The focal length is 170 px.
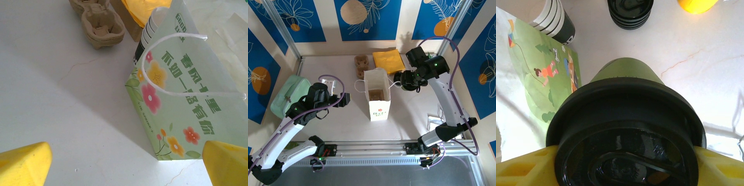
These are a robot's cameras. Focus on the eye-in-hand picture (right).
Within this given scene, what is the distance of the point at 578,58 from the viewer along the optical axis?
394mm

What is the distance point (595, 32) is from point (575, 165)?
356 mm

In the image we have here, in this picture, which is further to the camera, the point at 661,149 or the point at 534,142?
the point at 534,142

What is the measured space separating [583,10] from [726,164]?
0.411 meters

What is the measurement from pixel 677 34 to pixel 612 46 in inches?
5.91

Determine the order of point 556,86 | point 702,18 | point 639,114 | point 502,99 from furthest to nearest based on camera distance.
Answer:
point 702,18
point 556,86
point 502,99
point 639,114

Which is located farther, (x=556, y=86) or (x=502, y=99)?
(x=556, y=86)

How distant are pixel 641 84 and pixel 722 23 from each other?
39.7cm

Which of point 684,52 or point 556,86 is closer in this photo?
point 556,86

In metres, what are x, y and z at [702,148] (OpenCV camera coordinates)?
(0.044, 0.030, 0.087)

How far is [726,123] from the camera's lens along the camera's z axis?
37.6cm

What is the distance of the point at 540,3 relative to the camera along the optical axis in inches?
9.18

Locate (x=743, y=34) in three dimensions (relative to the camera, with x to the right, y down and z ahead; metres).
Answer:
(0.279, -0.133, 0.367)

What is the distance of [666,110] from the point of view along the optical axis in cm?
8.0

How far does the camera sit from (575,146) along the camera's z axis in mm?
77

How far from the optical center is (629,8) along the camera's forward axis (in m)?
0.331

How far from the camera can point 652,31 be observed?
380 millimetres

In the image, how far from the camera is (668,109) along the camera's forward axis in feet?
0.267

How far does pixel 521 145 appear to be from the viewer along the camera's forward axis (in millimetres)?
161

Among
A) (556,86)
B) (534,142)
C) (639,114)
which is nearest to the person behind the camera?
(639,114)

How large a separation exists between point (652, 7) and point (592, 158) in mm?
384

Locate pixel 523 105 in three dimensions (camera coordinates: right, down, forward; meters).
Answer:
(-0.101, 0.013, 0.172)

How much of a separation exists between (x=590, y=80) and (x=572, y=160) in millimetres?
322
